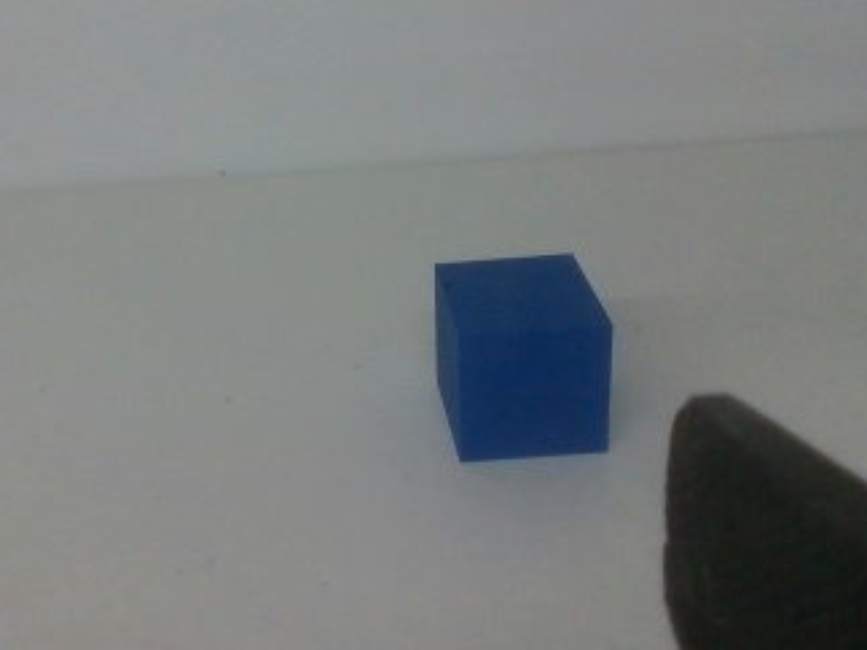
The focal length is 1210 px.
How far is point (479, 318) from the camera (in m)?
0.41
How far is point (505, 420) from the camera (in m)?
0.41
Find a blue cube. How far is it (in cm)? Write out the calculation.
Pixel: (522, 358)
Edges: (517, 259), (531, 458)
Size in the image = √((531 - 517)² + (458 - 259)²) = 199 px
True size ≈ 7.1 cm
Depth = focal length × true size / size in the image = 1210 × 7.1 / 199 = 43.2 cm
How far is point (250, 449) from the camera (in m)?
0.44
